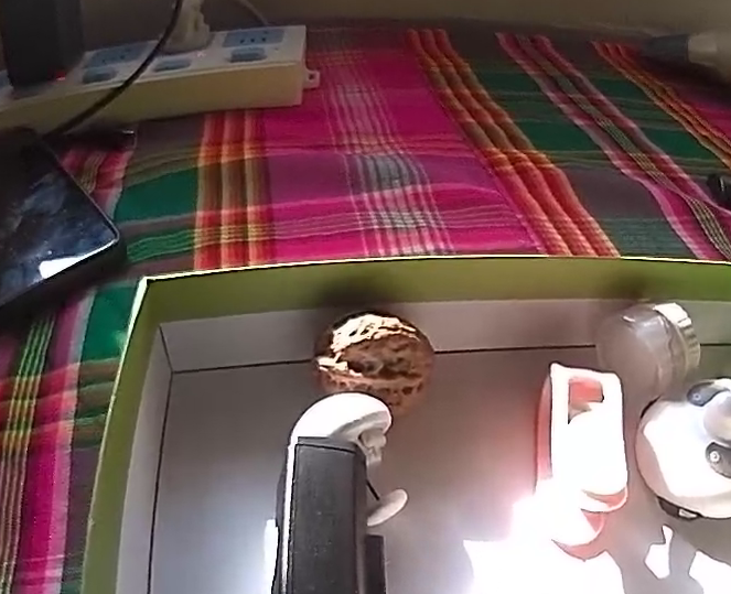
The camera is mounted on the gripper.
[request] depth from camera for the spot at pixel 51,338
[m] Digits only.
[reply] 0.21
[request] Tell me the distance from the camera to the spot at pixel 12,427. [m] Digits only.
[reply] 0.19
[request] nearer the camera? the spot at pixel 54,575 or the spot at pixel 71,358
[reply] spot at pixel 54,575
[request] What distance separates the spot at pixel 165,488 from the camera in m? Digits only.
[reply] 0.17
